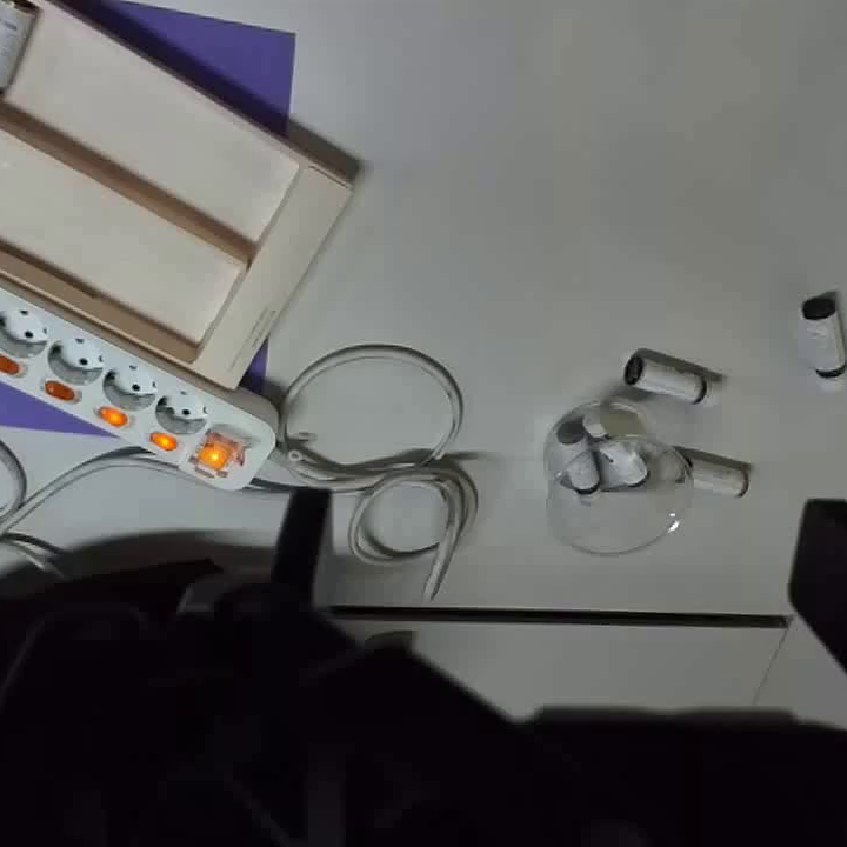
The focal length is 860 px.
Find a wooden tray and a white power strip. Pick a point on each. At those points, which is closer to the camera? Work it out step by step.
Wooden tray: pixel (138, 207), depth ~ 59.9 cm
White power strip: pixel (200, 425), depth ~ 66.9 cm
Depths: 59.9 < 66.9
Closer to the camera: wooden tray
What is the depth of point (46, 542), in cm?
75.9
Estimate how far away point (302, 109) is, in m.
0.573
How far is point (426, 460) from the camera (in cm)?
73.6
